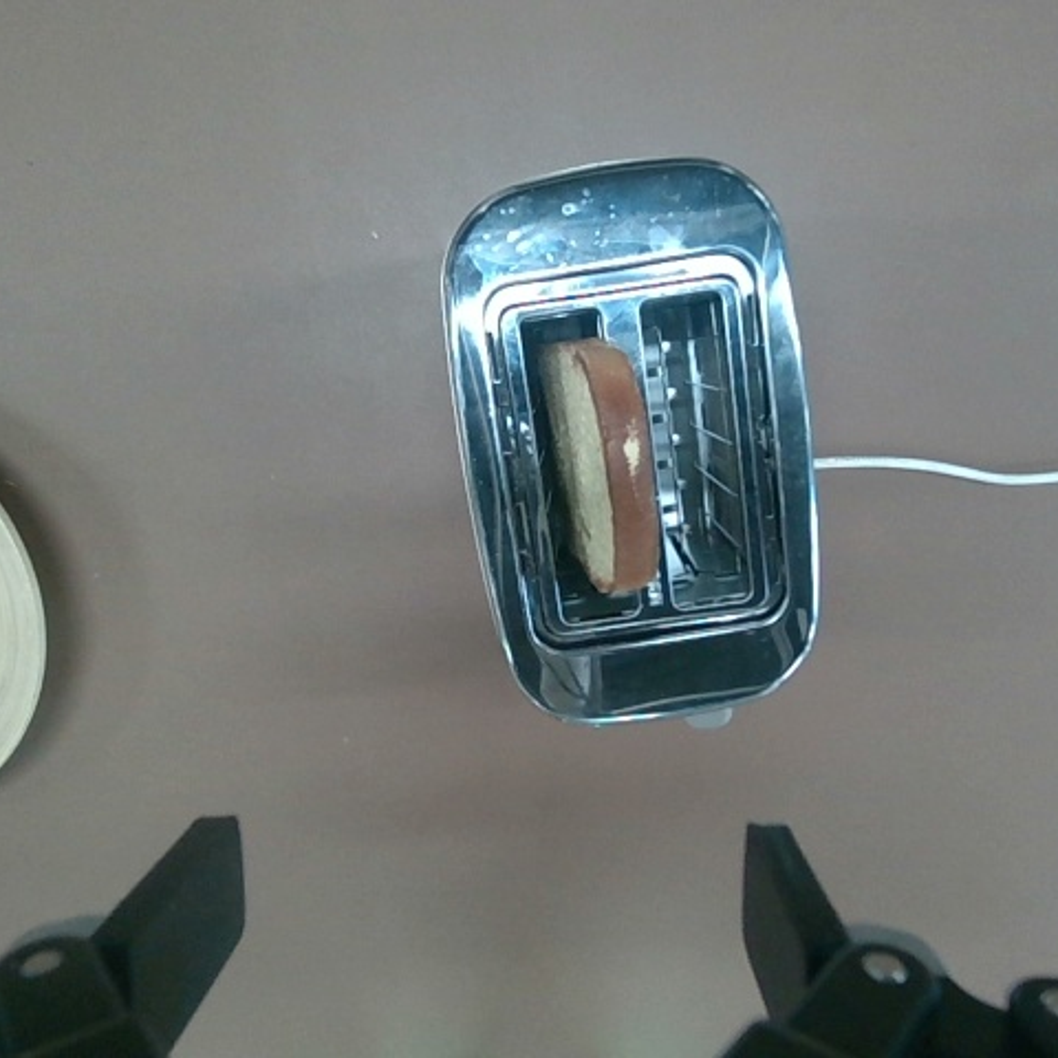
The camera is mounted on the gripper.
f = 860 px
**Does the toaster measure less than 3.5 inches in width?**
no

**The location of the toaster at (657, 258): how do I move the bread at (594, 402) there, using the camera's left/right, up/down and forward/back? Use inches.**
right: 1.1 inches, up: 2.6 inches, forward: 1.3 inches

